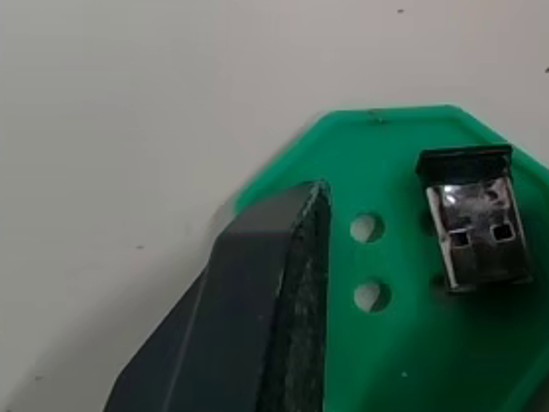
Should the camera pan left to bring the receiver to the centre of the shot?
no
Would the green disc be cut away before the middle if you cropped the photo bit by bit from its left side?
no
